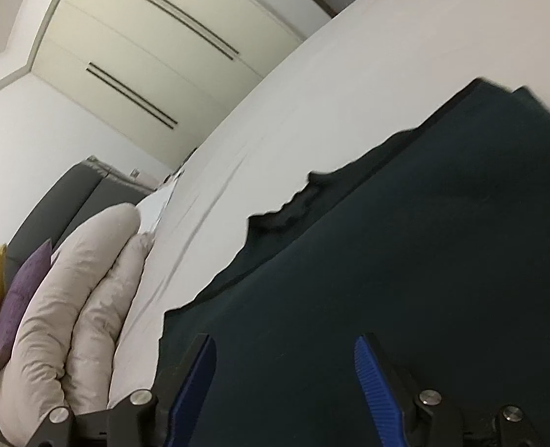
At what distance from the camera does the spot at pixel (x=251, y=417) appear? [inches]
approx. 7.4 inches
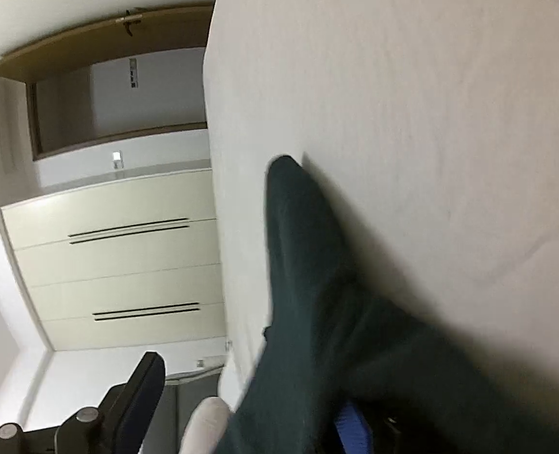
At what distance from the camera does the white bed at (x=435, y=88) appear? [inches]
approx. 3.4 inches
